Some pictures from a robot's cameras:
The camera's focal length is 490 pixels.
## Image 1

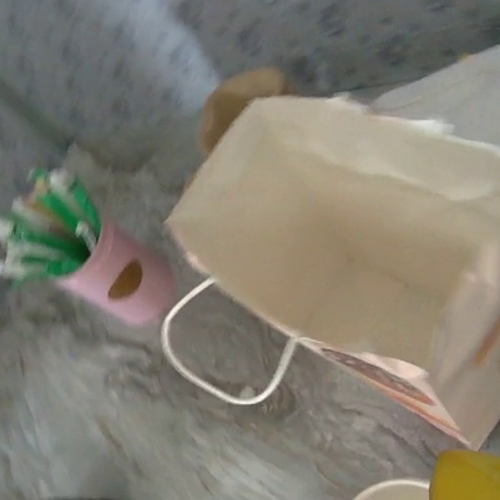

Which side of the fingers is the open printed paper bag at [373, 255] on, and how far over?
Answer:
right by 19.0 cm
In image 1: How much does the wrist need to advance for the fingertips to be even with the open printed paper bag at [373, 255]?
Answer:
39.4 cm
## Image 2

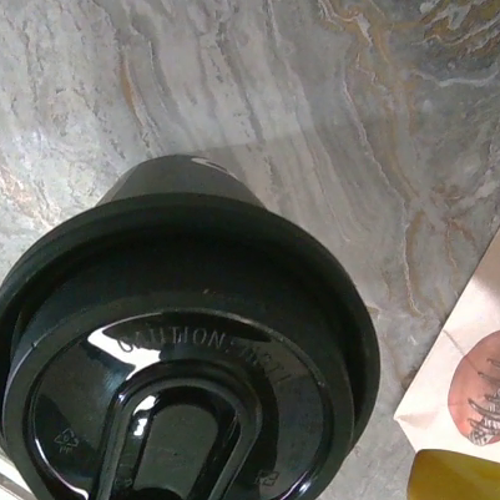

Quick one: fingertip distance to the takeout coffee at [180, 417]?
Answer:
1.2 cm
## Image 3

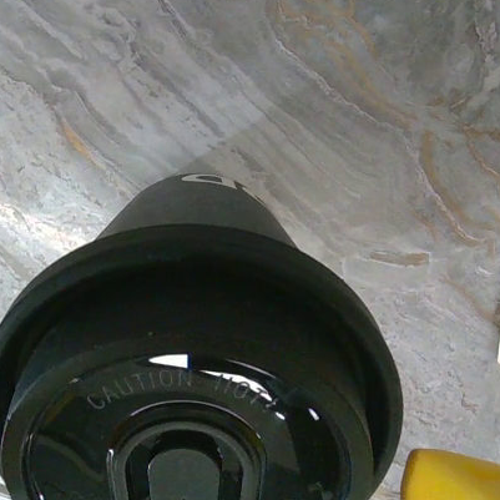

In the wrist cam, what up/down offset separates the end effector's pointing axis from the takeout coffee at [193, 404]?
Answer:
up by 2.0 cm
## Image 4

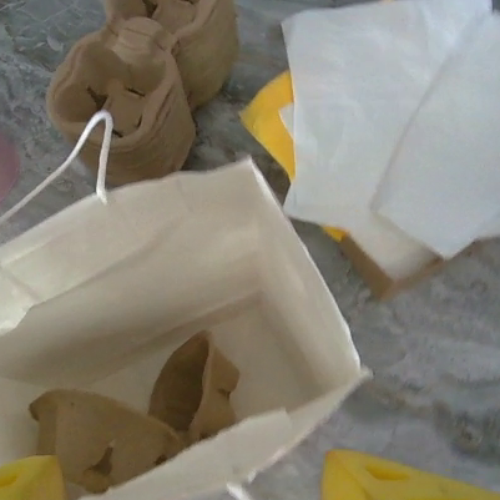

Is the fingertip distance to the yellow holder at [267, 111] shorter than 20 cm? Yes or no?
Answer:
no
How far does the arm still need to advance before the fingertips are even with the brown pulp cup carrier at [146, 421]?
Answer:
19.6 cm
